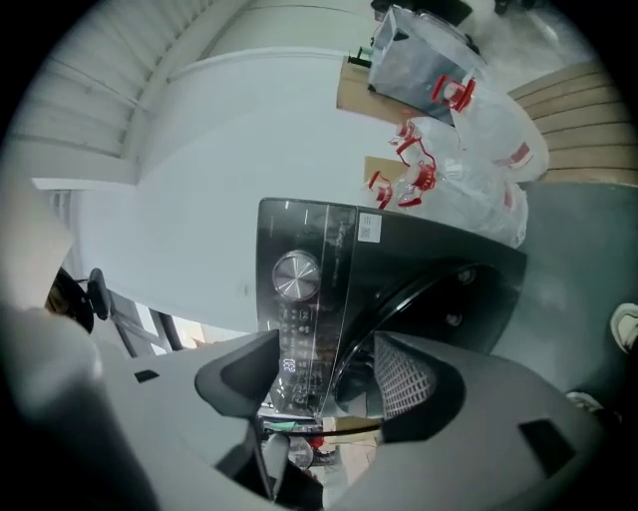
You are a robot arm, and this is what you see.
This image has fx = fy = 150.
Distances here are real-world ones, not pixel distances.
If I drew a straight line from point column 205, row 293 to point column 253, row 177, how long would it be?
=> Roughly 95 centimeters in a straight line.
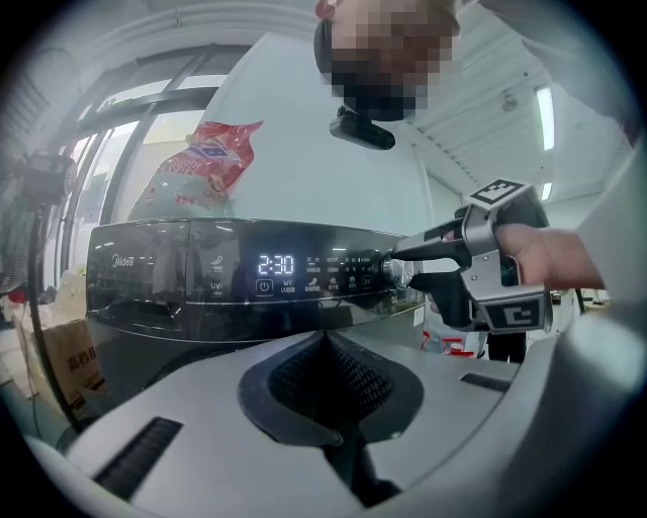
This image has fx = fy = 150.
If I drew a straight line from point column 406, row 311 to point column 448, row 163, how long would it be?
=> Roughly 298 centimeters in a straight line.
